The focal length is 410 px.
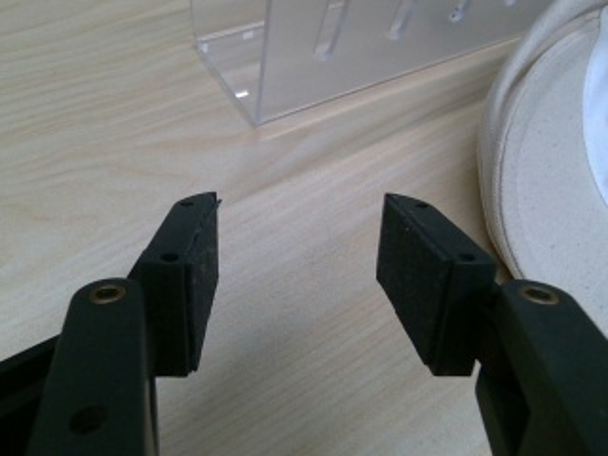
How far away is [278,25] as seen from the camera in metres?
0.142

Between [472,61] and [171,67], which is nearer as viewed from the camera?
[171,67]

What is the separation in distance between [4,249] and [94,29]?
0.124 m

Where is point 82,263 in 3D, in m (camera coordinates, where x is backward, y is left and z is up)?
(-0.135, 0.076, -0.012)

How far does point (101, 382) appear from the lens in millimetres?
52

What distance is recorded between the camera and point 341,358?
0.136 meters

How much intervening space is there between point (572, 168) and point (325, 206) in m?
0.100

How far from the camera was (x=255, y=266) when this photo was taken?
147 millimetres

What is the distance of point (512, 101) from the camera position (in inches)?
6.54

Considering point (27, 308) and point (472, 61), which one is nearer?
point (27, 308)

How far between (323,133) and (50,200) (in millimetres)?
115

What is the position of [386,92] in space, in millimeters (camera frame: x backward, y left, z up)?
(-208, -41, 68)

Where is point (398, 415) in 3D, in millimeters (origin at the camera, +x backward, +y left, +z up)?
(-129, -29, -58)

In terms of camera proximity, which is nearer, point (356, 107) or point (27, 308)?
point (27, 308)

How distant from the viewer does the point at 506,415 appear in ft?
0.223

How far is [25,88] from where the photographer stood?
0.558ft

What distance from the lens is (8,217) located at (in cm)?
13.8

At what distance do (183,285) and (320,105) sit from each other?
14.2 cm

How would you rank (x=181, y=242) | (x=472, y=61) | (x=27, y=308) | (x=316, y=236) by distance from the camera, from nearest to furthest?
(x=181, y=242)
(x=27, y=308)
(x=316, y=236)
(x=472, y=61)

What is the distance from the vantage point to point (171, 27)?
207 millimetres

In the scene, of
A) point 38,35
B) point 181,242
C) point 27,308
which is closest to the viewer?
point 181,242

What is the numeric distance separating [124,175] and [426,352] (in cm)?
12.7

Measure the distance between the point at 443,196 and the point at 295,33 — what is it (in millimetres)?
90
